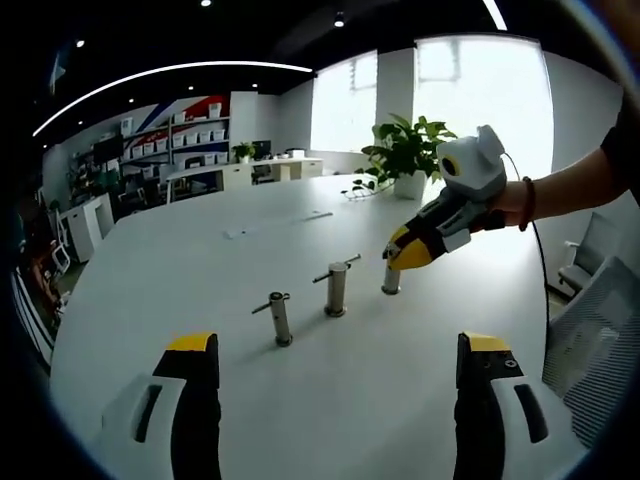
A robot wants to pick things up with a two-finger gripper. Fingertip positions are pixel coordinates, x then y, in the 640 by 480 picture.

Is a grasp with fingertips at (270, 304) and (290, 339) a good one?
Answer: Yes

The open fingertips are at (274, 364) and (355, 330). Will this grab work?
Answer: No

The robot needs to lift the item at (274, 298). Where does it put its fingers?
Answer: [[232, 335], [307, 309]]

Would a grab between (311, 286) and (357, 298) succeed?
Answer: Yes

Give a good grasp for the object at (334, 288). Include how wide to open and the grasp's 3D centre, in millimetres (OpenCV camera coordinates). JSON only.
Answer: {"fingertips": [[298, 294], [360, 283]], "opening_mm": 74, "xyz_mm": [-3, 52, 236]}

